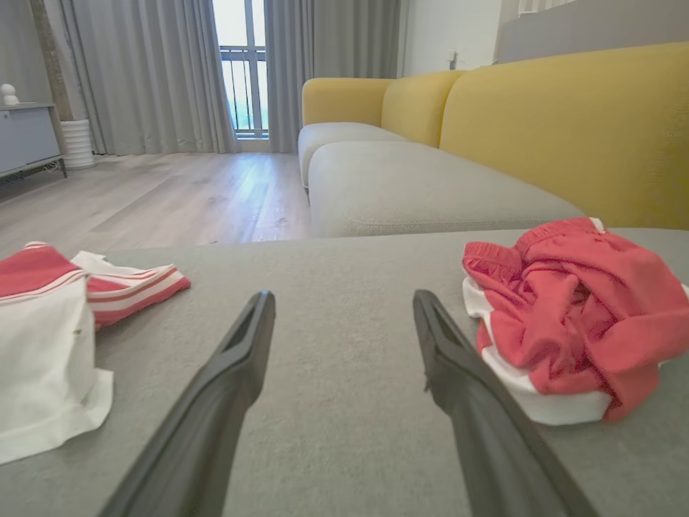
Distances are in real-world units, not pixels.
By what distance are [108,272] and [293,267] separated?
7.26 inches

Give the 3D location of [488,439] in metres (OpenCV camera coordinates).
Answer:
(0.026, 0.033, 0.062)

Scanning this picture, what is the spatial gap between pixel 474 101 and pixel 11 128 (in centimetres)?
249.2

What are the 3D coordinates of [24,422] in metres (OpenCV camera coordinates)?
(-0.180, 0.092, 0.184)

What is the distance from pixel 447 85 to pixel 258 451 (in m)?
1.802

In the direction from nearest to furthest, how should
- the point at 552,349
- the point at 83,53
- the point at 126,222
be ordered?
1. the point at 552,349
2. the point at 126,222
3. the point at 83,53

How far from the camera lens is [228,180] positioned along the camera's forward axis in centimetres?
244.8

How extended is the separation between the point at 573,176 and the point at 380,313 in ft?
2.619

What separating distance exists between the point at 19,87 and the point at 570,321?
3.561 meters

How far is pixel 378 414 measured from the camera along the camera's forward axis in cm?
20.6

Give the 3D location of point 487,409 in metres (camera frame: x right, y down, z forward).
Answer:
(0.028, 0.029, 0.067)

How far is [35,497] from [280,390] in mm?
133

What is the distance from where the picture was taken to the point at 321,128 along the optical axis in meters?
2.168

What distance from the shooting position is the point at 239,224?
1658 millimetres

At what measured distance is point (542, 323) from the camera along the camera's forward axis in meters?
0.201

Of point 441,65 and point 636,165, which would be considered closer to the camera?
point 636,165

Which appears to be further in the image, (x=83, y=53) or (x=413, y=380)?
(x=83, y=53)

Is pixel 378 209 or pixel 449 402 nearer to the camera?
pixel 449 402

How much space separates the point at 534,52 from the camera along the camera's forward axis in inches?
57.60

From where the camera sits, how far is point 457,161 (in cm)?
114.8

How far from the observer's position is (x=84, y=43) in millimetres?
3041

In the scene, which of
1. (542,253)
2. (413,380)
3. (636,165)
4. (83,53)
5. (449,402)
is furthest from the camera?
(83,53)

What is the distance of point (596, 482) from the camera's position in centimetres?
17.4
